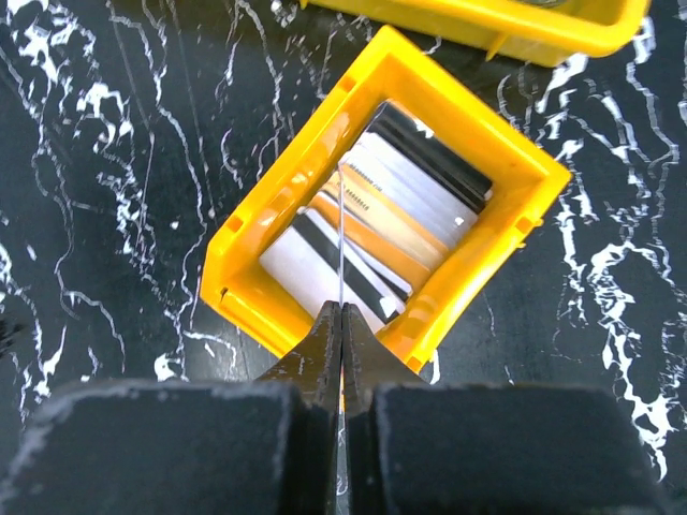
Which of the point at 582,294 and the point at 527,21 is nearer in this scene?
the point at 527,21

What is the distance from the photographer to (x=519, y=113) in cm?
28.2

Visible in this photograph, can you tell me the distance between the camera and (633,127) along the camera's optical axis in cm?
28.1

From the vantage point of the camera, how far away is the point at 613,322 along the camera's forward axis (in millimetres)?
286

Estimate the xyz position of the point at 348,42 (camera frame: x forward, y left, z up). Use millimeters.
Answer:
(280, 0, 147)

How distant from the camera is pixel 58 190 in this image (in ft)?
0.94

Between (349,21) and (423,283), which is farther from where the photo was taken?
(349,21)

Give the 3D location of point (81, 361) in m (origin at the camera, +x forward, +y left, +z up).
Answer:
(0.290, 0.186, -0.069)

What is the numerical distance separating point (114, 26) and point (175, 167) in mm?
104

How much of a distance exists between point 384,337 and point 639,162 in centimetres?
21.0

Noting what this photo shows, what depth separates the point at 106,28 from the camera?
28.1cm

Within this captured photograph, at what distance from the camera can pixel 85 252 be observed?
0.29m

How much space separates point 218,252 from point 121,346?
138 millimetres

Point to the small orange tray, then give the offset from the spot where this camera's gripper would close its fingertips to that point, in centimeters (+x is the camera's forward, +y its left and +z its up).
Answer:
(462, 120), offset (6.4, -6.0, 9.1)

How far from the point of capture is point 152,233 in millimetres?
286

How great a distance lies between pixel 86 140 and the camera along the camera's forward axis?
0.28 meters

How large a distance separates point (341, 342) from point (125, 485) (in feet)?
0.26
